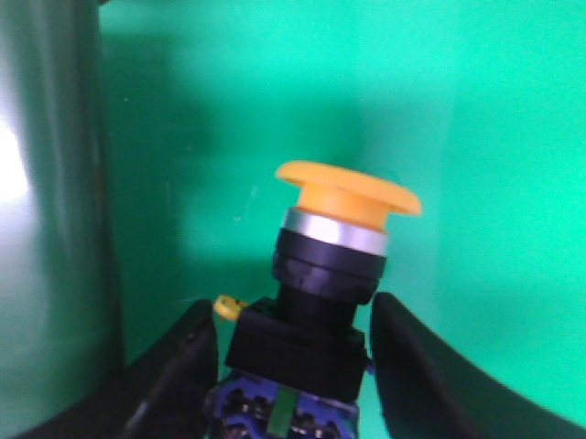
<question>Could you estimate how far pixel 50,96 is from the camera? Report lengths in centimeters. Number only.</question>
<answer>7.9</answer>
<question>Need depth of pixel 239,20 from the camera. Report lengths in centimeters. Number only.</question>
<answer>14.9</answer>
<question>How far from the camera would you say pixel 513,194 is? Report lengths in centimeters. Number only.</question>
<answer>17.4</answer>
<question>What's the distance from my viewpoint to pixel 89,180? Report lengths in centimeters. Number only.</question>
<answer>8.7</answer>
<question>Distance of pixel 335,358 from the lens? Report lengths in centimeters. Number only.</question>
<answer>10.1</answer>
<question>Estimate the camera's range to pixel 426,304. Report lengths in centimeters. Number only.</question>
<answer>17.2</answer>
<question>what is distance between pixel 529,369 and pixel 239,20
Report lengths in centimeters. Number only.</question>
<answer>17.4</answer>
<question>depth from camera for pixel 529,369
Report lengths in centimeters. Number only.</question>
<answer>18.4</answer>
